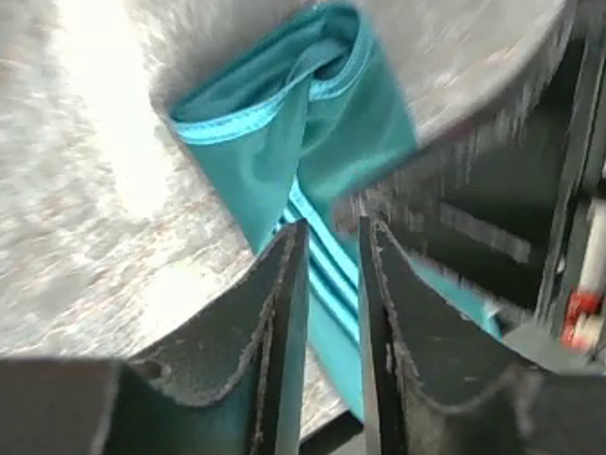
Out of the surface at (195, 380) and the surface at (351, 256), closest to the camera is the surface at (195, 380).
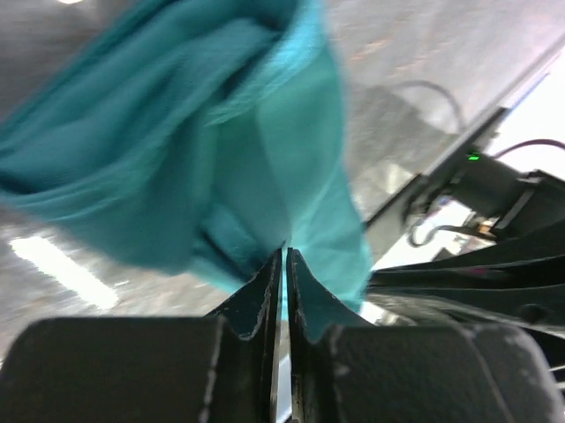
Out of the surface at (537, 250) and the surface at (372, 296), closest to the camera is the surface at (537, 250).
